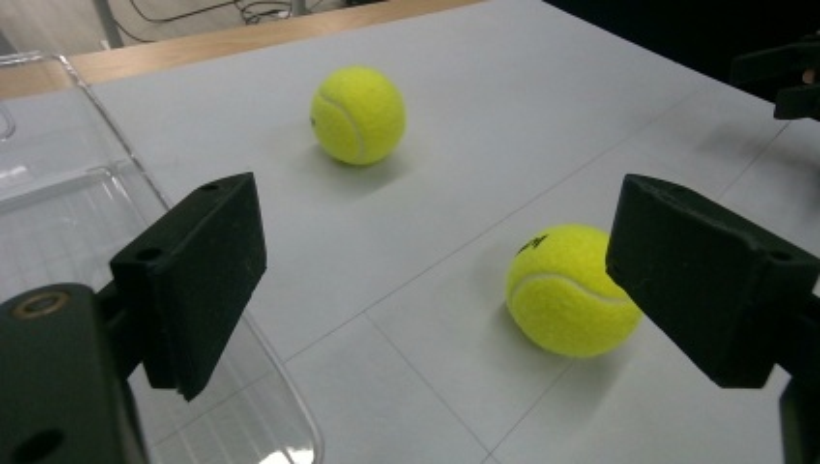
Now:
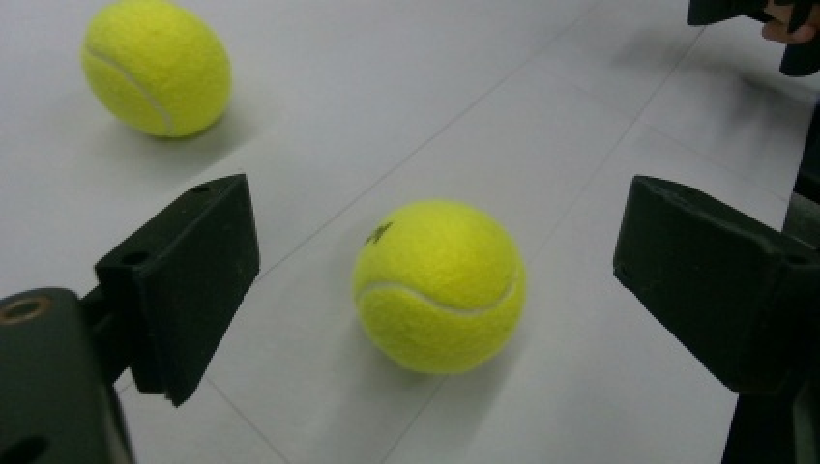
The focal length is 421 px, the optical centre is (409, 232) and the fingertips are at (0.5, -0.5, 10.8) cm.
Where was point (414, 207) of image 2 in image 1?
[563, 227]
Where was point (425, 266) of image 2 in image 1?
[580, 263]
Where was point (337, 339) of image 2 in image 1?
[481, 326]
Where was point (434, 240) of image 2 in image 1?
[585, 247]
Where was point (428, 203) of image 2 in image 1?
[573, 226]
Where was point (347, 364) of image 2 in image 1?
[490, 345]
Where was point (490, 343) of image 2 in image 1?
[621, 330]
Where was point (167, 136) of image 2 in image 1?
[350, 163]
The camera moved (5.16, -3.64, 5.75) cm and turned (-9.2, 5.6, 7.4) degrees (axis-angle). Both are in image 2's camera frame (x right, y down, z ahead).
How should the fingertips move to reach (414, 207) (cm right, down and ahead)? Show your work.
In image 1: (563, 227)
Lens distortion: small
With the camera's turn undone = (563, 227) rotated by (9.2, -5.6, -7.4) degrees = (514, 143)
Disparity in x = 514 − 414 = 100 px
Pixels from centre = 514 − 409 = 105 px
Depth = (focal length × move right − pixels from centre × move ahead) ÷ disparity = (421 × 5.16 − 105 × 5.75) ÷ 100 = (2172.36 − 603.75) ÷ 100 = 1568.61 ÷ 100 = 15.7 cm
Right of the camera = (x − centre x) × depth ÷ focal length = (414 − 409) × 15.7 ÷ 421 = 0.2 cm
Down from the camera = (y − centre y) × depth ÷ focal length = (207 − 232) × 15.7 ÷ 421 = -0.9 cm
From the fingertips = (right, down, depth) − fingertips = (0.2, -0.9, 15.7) − (0.5, -0.5, 10.8) = (-0.3, -0.4, 4.9) cm
Between the fingers? no
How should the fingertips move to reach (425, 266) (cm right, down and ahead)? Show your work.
In image 1: (580, 263)
Lens distortion: small
With the camera's turn undone = (580, 263) rotated by (9.2, -5.6, -7.4) degrees = (533, 176)
Disparity in x = 533 − 425 = 108 px
Pixels from centre = 533 − 409 = 124 px
Depth = (focal length × move right − pixels from centre × move ahead) ÷ disparity = (421 × 5.16 − 124 × 5.75) ÷ 108 = (2172.36 − 713) ÷ 108 = 1459.36 ÷ 108 = 13.5 cm
Right of the camera = (x − centre x) × depth ÷ focal length = (425 − 409) × 13.5 ÷ 421 = 0.5 cm
Down from the camera = (y − centre y) × depth ÷ focal length = (266 − 232) × 13.5 ÷ 421 = 1.1 cm
From the fingertips = (right, down, depth) − fingertips = (0.5, 1.1, 13.5) − (0.5, -0.5, 10.8) = (0.0, 1.6, 2.7) cm
Between the fingers? no
